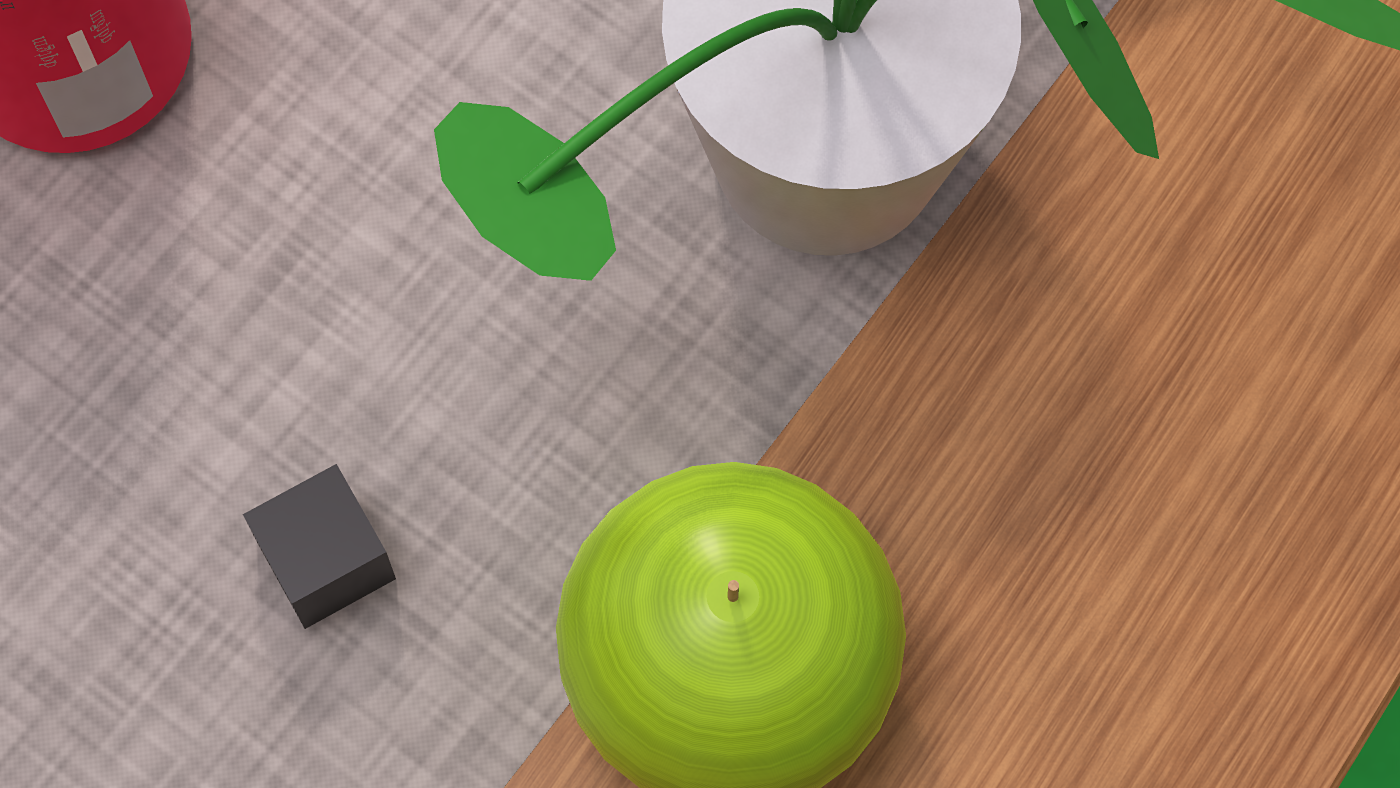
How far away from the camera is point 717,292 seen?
0.790m

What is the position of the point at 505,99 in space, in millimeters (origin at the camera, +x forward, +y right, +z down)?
(807, -52, -79)

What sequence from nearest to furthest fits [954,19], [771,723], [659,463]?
[771,723] → [954,19] → [659,463]

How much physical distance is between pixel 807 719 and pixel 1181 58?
23.2cm

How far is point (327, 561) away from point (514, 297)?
0.307 ft

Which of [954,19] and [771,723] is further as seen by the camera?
[954,19]

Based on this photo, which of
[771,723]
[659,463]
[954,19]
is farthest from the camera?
[659,463]

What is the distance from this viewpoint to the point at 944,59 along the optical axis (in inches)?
28.55

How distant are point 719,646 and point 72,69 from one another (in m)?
0.223

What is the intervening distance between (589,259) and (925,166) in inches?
4.50

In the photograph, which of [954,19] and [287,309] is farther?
[287,309]

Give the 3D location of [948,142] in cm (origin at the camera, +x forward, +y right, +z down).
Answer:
(71.8, 5.9, -6.0)

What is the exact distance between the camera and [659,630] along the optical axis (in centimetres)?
68.5

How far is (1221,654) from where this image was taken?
76.0 centimetres

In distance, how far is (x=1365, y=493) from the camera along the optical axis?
77.4cm

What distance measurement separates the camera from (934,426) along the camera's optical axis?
77.9 centimetres

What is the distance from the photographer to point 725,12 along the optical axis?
0.729m

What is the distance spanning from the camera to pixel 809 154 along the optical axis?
2.353ft

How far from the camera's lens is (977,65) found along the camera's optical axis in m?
0.725

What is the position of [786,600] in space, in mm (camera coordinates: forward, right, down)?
(686, 20, 47)

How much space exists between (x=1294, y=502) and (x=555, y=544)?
0.190m

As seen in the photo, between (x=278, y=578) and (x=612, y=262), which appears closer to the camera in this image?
(x=278, y=578)

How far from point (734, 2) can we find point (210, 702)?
8.61 inches
